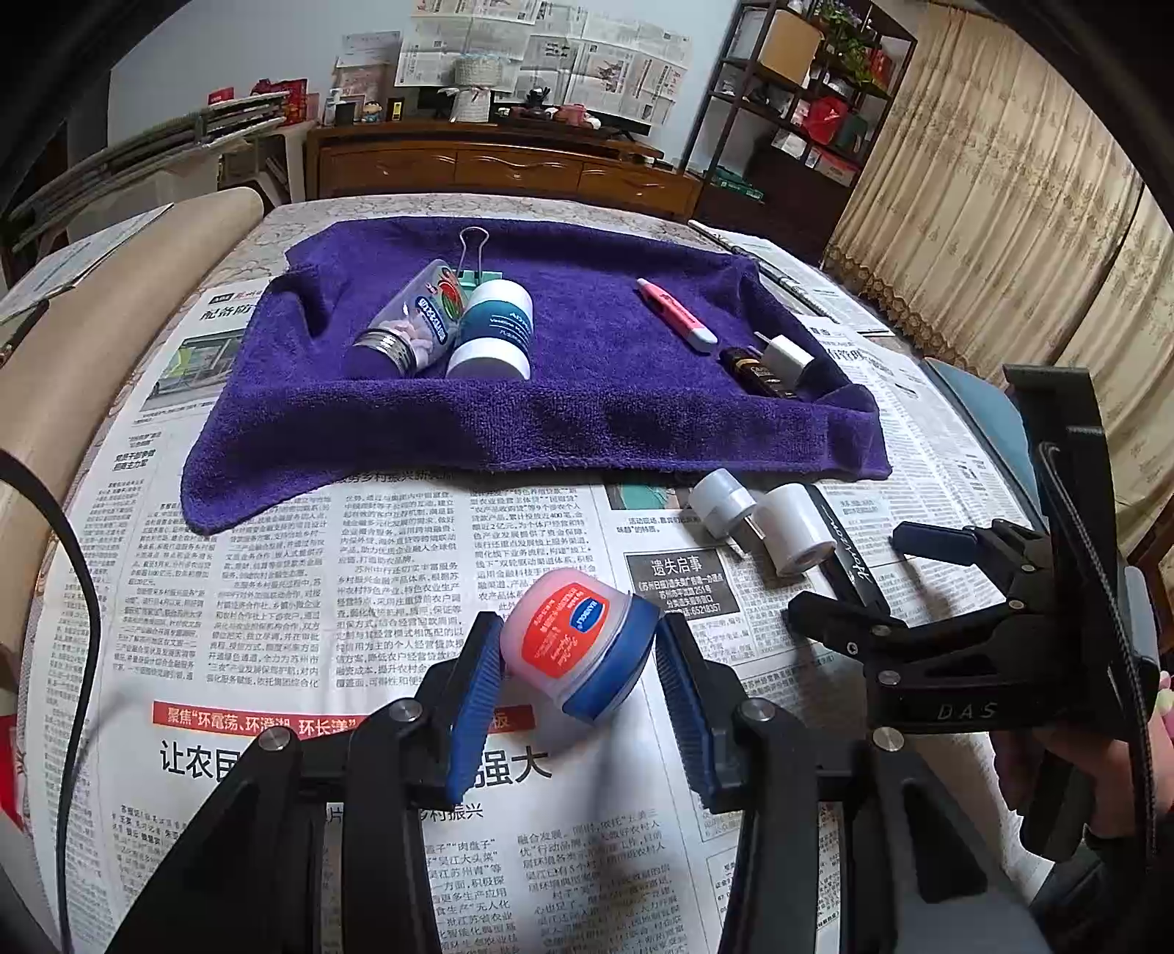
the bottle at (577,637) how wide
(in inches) 1.4 inches
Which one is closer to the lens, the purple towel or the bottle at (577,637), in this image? the bottle
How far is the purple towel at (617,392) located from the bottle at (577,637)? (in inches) 4.1 inches
